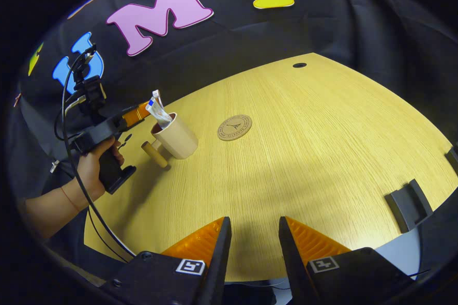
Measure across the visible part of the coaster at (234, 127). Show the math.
Real size ~ 9.3 cm
Edge pixels: (217, 136), (251, 119)
Size in the image = sqrt((251 - 217)**2 + (136 - 119)**2) = 38 px
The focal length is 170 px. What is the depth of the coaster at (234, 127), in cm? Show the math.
Distance = focal length * real size / size in the image = 170 * 9.3 / 38 = 41.6 cm
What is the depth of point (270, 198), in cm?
23.9
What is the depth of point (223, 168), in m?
0.315
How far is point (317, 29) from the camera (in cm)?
48.0
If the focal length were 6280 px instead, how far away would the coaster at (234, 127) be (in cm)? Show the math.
Distance = focal length * real size / size in the image = 6280 * 9.3 / 38 = 1536.9 cm
